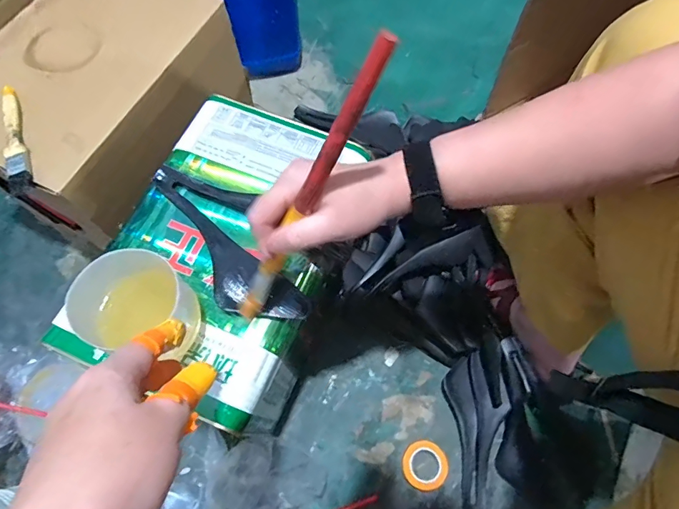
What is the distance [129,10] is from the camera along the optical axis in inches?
22.59

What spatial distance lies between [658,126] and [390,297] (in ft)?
1.368

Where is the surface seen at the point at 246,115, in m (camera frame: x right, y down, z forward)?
(-0.115, -0.171, 0.521)

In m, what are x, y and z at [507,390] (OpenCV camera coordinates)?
(0.232, 0.188, 0.585)

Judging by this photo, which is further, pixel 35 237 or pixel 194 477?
pixel 35 237

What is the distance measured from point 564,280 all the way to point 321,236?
32.2cm

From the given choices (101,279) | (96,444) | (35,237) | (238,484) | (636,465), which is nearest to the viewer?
(96,444)

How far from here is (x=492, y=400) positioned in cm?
59.1

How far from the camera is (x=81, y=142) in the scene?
0.499 metres

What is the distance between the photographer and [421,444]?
57.8 cm

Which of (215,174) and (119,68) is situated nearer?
(215,174)

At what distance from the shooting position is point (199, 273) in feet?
1.459

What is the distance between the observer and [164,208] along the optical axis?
46.9 centimetres

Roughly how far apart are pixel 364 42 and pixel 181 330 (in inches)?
32.22

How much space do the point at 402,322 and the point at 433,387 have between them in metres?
0.107

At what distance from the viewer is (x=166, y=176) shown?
47.5 centimetres

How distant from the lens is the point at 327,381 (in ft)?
2.072

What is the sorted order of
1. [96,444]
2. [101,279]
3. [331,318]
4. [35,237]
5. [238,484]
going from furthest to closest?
[35,237]
[331,318]
[238,484]
[101,279]
[96,444]

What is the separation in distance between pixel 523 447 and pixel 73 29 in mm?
845

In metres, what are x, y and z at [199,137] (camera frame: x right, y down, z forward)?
(-0.168, -0.141, 0.510)

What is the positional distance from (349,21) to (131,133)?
59.3 centimetres

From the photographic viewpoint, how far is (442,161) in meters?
0.304

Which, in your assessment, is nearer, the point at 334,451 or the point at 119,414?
the point at 119,414
